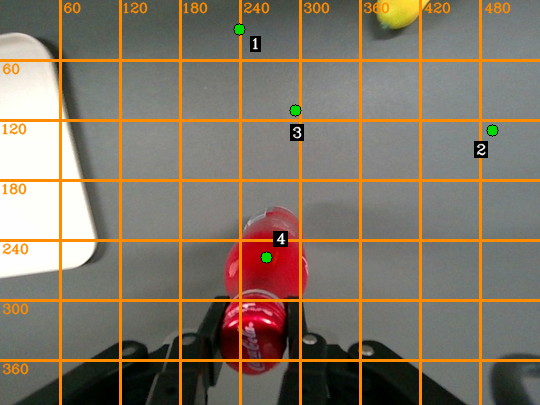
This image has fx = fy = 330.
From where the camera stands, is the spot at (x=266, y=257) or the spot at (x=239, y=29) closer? The spot at (x=266, y=257)
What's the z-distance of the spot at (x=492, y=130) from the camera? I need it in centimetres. 35.0 cm
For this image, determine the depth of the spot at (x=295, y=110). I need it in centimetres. 35.3 cm
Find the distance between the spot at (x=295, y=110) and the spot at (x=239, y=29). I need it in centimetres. 10.3 cm
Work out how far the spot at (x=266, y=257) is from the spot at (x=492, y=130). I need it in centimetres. 32.3 cm
